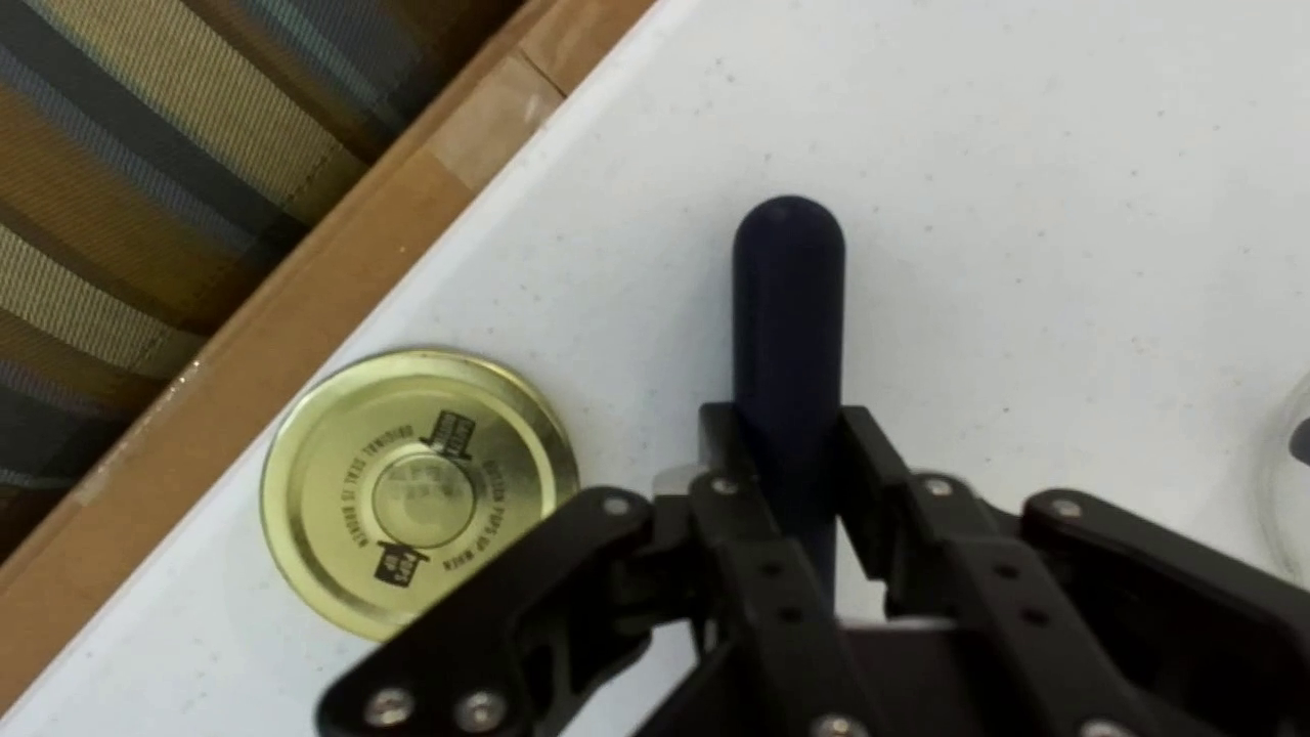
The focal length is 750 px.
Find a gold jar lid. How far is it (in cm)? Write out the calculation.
Location: (421, 467)
Opposite edges: (280, 569), (521, 380)
Apparent size = sqrt((521 - 280)^2 + (569 - 380)^2) = 306 px
True size ≈ 6.5 cm
Depth = focal length * true size / apparent size = 750 * 6.5 / 306 = 15.9 cm
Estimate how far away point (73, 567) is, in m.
0.196
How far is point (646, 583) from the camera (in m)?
0.118
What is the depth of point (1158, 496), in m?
0.206
